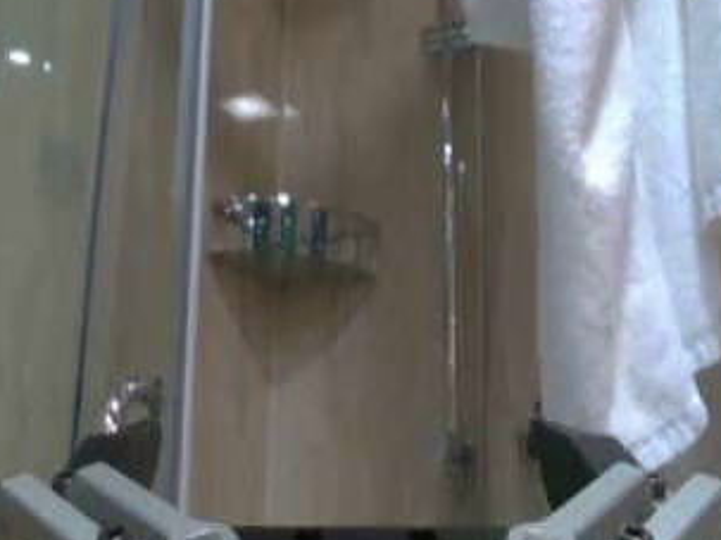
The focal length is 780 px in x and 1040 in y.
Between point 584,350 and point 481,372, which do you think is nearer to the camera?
point 584,350

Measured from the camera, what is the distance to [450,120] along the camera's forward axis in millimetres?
1420

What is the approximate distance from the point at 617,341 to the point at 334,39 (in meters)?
1.15

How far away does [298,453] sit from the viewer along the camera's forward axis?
1471 mm

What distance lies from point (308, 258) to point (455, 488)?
40.0 centimetres

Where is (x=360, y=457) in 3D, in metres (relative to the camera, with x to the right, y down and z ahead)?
(0.000, 0.246, 1.409)

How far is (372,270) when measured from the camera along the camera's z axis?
4.799 feet

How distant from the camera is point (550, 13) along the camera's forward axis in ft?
1.65

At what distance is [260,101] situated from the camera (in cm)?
153.9

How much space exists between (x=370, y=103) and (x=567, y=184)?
3.399ft

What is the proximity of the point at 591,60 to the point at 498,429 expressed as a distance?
2.830 ft

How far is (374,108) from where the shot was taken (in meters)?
1.50

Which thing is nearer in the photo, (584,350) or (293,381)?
(584,350)

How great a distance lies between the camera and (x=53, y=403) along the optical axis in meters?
0.59

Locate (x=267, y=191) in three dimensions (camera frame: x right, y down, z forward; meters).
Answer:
(-0.182, -0.119, 1.530)

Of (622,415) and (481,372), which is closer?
(622,415)

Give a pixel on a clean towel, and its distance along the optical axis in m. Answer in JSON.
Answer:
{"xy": [610, 8], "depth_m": 0.518}

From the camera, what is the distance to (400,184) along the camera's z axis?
4.790ft
